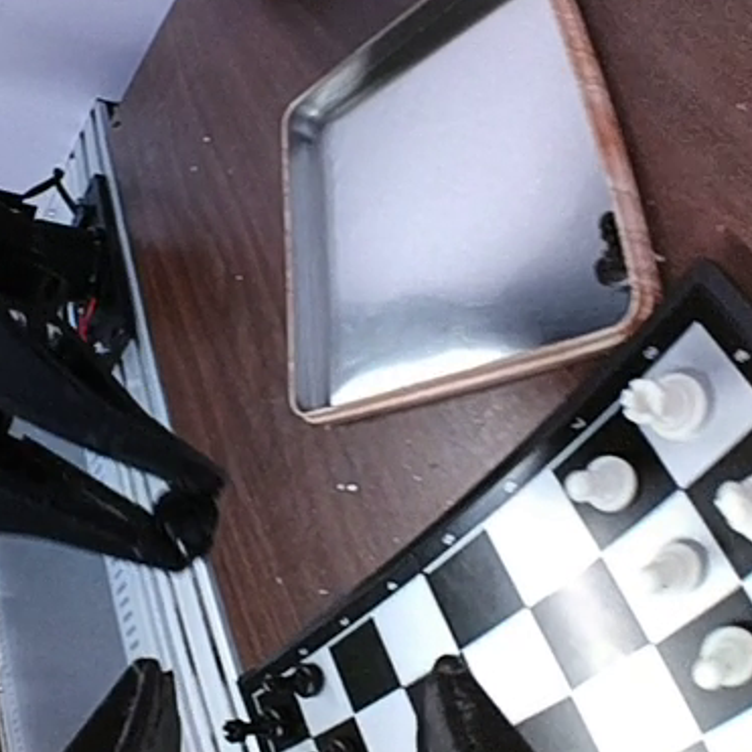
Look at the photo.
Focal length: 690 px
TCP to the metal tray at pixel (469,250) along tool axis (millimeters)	187
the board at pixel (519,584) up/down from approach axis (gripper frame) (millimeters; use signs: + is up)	-69
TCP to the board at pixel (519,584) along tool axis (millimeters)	86
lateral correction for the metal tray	right
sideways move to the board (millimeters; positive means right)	+72
